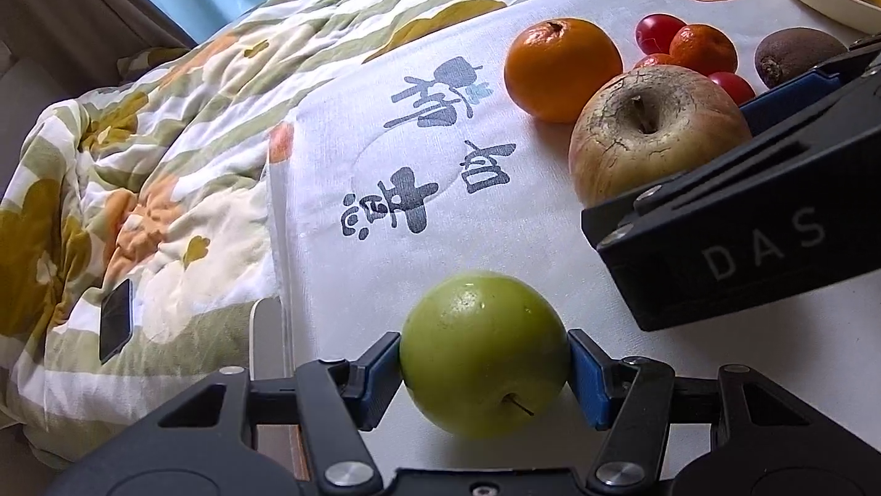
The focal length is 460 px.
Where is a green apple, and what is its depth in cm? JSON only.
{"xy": [484, 345], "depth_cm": 12.0}
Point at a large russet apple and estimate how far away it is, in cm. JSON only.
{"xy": [655, 122], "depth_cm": 14.9}
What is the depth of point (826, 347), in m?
0.14
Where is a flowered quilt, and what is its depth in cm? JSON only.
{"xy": [142, 181], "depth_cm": 73.4}
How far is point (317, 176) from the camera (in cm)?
26.6
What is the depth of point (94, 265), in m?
0.58
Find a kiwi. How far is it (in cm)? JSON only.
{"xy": [795, 50], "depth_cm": 18.6}
